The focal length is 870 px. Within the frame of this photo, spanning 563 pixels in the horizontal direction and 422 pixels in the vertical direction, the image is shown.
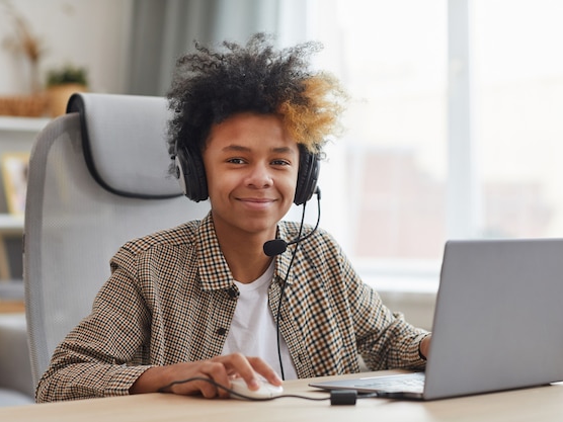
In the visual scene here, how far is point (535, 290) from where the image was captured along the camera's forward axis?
1029mm

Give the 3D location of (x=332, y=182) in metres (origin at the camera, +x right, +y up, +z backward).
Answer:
(0.16, 0.09, -2.78)

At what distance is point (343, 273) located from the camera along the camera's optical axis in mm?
1473

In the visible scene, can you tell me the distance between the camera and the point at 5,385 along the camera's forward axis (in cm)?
258

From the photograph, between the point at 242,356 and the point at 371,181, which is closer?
the point at 242,356

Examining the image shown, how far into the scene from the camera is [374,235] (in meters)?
3.04

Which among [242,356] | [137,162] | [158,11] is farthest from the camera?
[158,11]

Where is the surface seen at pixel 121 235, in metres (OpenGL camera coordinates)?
(-0.30, -0.04, -1.60)

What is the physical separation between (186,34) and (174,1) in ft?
0.47

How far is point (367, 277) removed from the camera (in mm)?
2865

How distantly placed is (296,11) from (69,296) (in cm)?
159

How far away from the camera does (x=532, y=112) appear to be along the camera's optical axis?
2564 mm

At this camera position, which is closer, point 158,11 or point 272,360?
point 272,360

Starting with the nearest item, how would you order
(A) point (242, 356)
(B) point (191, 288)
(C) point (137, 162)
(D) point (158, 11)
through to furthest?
(A) point (242, 356), (B) point (191, 288), (C) point (137, 162), (D) point (158, 11)

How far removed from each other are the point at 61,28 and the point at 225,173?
224 cm

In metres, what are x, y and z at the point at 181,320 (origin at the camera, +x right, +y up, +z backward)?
(-0.15, -0.17, -1.31)

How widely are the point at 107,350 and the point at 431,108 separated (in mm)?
1838

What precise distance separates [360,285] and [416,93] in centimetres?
147

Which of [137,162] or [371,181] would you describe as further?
[371,181]

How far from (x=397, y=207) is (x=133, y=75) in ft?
3.73

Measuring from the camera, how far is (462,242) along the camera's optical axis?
948 millimetres

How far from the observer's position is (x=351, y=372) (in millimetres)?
1430

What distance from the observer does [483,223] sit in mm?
2681
